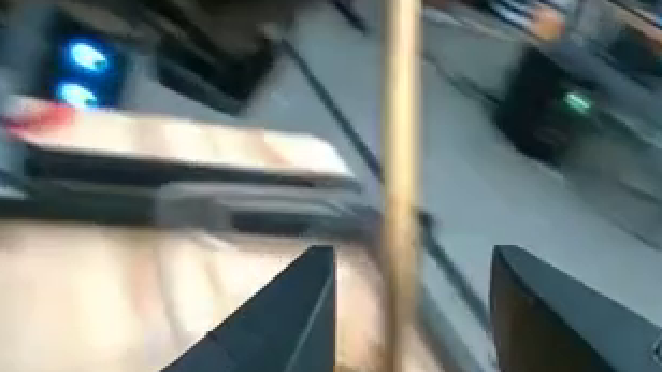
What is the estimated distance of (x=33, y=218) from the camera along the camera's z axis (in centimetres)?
49.9

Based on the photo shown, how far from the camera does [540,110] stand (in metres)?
3.337

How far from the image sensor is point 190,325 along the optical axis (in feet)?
1.508

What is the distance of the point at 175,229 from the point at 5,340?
0.164m

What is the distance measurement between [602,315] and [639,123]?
3.639m

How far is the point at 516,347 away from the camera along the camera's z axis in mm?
93

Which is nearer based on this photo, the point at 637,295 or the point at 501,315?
the point at 501,315

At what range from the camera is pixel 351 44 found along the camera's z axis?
13.662 feet

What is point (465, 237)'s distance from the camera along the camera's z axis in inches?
99.38

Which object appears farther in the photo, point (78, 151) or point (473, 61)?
point (473, 61)

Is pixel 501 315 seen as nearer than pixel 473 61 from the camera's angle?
Yes

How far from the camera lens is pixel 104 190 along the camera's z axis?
537mm

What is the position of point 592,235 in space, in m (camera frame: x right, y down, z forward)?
(1.104, 0.207, 2.901)

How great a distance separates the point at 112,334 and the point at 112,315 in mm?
17

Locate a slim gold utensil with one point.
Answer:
(400,168)

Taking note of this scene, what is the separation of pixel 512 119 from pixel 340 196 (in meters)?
3.036

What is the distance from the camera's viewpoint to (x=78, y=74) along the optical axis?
1.858 m

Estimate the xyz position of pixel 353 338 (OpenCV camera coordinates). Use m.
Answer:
(0.016, 0.104, 0.481)
